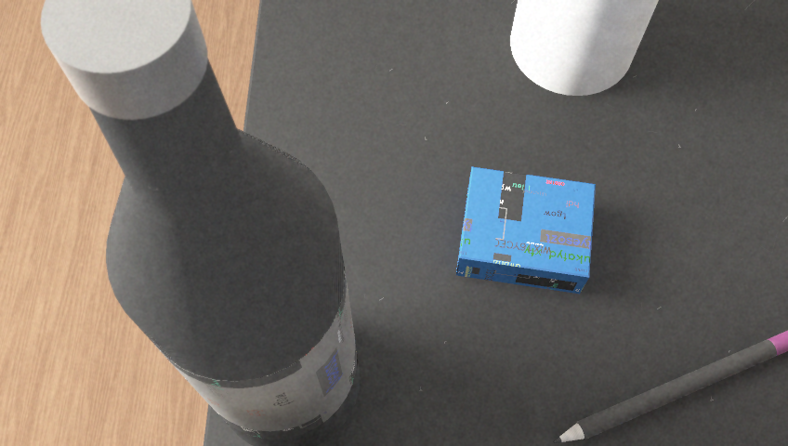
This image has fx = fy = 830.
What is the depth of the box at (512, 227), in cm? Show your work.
True size ≈ 6.9 cm
Edges: (464, 221), (591, 239)
Size in the image = sqrt((591 - 464)^2 + (239 - 221)^2) = 128 px
Depth = focal length * true size / size in the image = 830 * 6.9 / 128 = 44.7 cm
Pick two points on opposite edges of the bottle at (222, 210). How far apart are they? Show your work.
True size ≈ 7.0 cm
Edges: (105, 243), (322, 184)
Size in the image = sqrt((322 - 105)^2 + (243 - 184)^2) = 225 px
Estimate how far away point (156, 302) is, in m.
0.246
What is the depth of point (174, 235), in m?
0.224
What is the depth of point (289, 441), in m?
0.398
